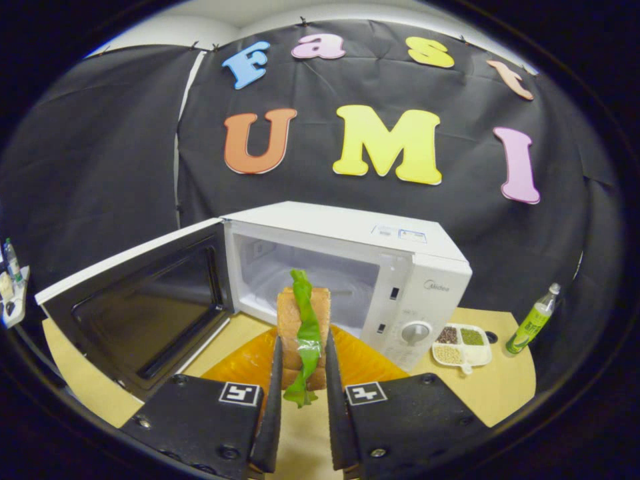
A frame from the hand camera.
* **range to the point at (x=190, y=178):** 73 centimeters
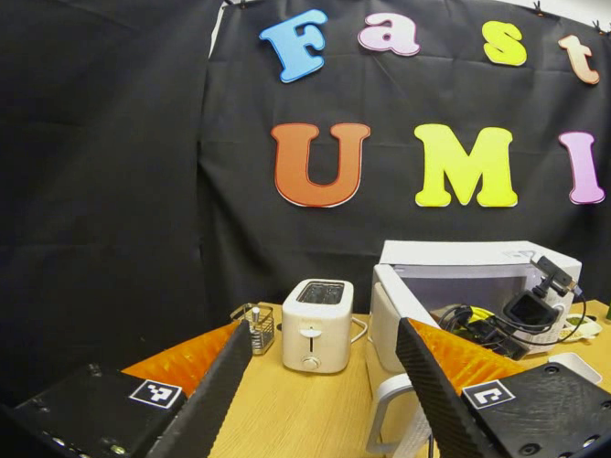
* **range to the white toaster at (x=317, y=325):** 48 centimeters
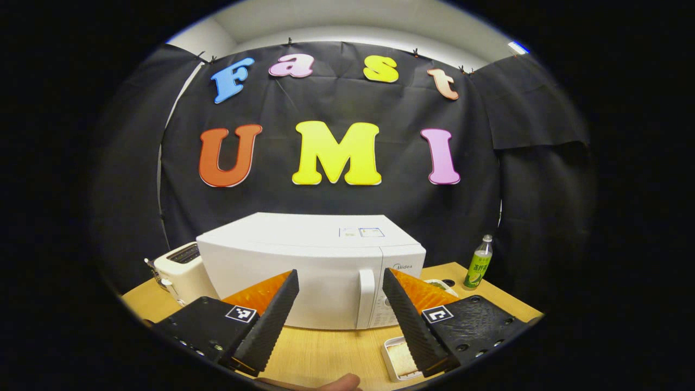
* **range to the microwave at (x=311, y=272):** 24 centimeters
